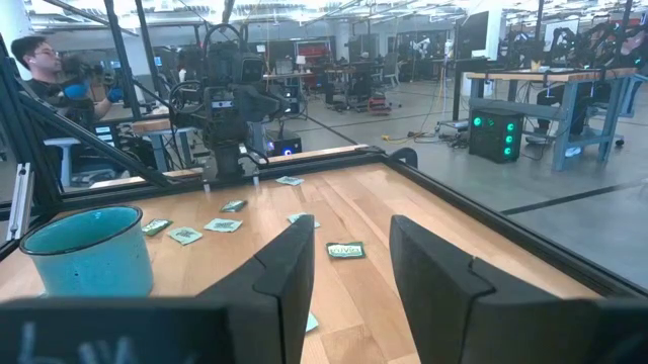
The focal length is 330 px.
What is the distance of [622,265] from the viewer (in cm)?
160.6

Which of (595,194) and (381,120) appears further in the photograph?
(381,120)

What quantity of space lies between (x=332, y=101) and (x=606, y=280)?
15.865 ft

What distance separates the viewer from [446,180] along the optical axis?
2.86 m

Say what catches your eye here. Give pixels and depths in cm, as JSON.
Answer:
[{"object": "packet", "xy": [345, 251], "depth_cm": 43.6}]

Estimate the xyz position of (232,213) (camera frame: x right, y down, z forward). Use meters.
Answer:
(-0.160, 0.058, 0.579)

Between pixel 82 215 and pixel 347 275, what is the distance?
325 mm

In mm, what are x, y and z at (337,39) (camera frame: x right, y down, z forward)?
(203, -2012, 4656)

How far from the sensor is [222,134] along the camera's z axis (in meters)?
0.67

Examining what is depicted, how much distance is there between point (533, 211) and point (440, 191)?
2.03m

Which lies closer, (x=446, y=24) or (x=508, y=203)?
(x=508, y=203)

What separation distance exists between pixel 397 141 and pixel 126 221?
3.87 m

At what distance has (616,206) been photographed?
2170 mm

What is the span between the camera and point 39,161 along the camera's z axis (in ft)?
1.99

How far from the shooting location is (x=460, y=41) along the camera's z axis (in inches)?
129.49

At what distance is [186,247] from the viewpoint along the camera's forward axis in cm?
47.7

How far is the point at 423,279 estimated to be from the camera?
81 mm

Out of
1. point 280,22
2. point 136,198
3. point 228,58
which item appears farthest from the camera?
point 280,22
